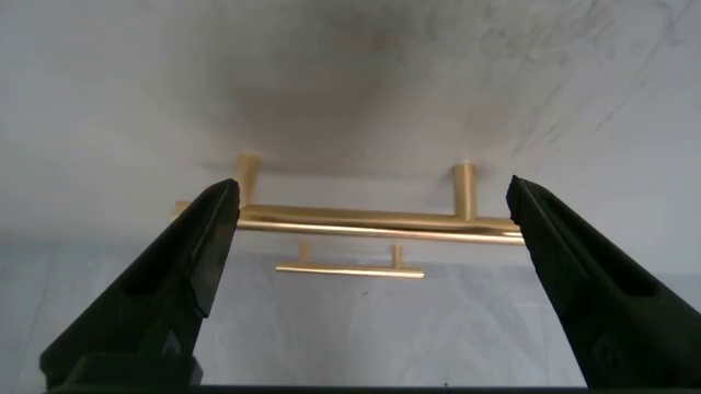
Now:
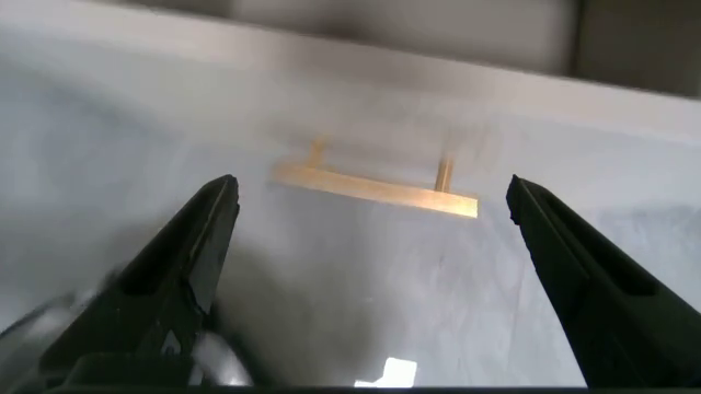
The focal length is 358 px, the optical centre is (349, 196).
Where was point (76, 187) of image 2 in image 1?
out of view
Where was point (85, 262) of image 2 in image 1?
out of view
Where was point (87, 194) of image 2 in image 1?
out of view
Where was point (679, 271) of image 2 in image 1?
out of view
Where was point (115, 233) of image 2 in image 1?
out of view
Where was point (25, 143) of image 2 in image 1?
out of view
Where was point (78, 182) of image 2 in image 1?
out of view
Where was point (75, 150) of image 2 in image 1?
out of view
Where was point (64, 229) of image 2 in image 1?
out of view
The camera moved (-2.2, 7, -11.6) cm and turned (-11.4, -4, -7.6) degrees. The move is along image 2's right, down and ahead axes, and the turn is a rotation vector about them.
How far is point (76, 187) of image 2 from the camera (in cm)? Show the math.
Match in image 1: out of view, so can't triangulate
Depth by eye ≈ 62.7 cm
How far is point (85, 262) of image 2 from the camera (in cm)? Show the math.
Match in image 1: out of view, so can't triangulate
Depth by eye ≈ 62.3 cm
